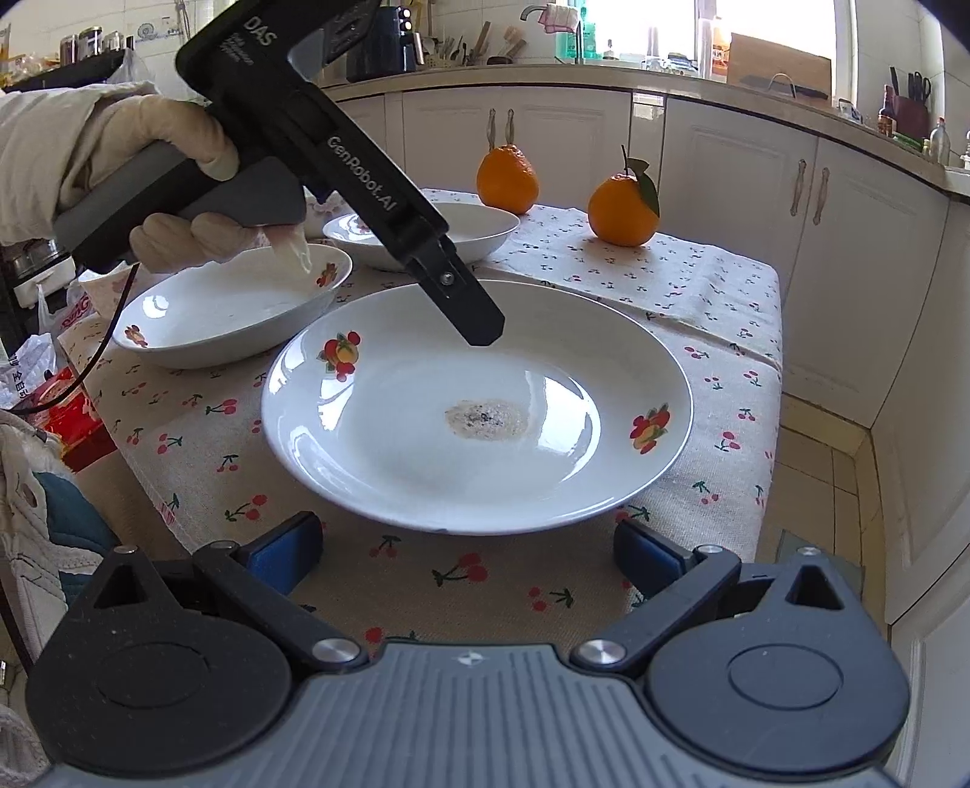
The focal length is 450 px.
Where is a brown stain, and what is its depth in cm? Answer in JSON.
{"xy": [479, 407], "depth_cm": 20.9}
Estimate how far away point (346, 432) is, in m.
0.190
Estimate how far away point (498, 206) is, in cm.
53.0
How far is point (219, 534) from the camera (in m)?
0.151
